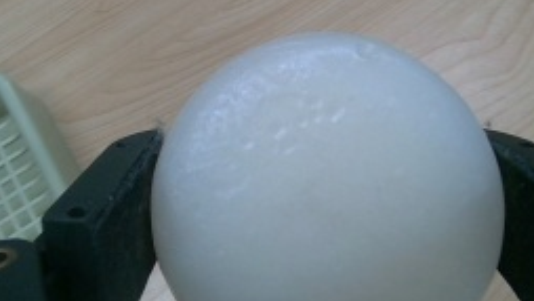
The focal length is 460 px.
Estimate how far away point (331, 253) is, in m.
0.07
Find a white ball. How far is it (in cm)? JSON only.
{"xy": [329, 201], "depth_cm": 7.3}
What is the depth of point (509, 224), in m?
0.09
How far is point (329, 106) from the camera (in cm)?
7.6
